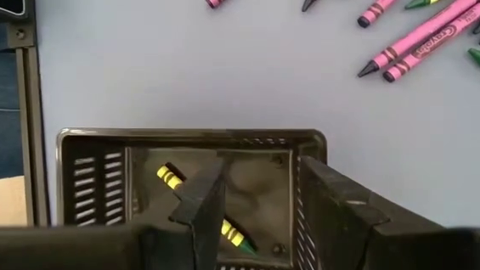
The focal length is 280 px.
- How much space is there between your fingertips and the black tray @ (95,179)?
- 5.3 inches.
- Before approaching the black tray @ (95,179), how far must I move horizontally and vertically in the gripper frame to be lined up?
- Left by 4.2 inches, then down by 1.9 inches.
